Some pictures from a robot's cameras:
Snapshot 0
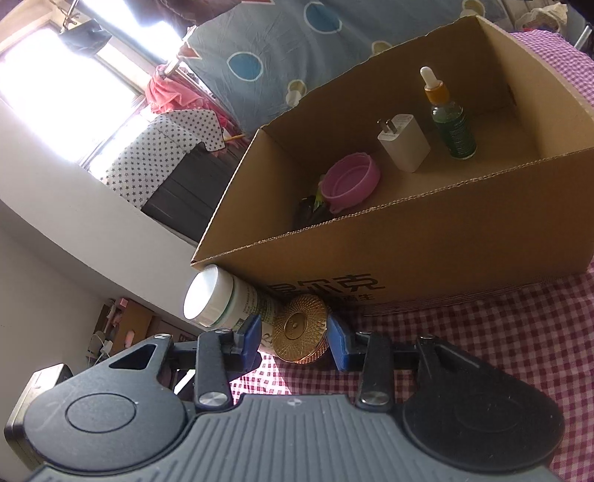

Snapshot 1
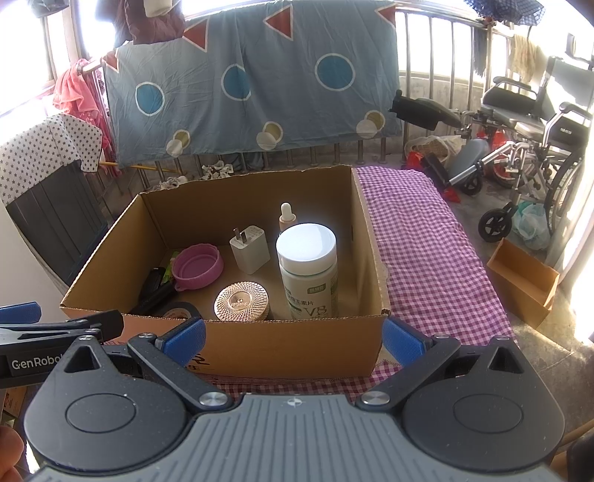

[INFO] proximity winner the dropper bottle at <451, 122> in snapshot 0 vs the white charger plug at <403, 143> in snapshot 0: the dropper bottle
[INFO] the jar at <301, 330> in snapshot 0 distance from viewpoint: 20.1 cm
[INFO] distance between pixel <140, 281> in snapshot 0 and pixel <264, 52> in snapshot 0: 130.2 cm
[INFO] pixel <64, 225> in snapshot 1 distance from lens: 88.4 cm
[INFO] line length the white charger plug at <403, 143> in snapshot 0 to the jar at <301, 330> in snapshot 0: 19.3 cm
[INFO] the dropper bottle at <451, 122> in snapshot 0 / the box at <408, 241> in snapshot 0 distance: 14.5 cm
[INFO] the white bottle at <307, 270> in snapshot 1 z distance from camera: 22.1 cm
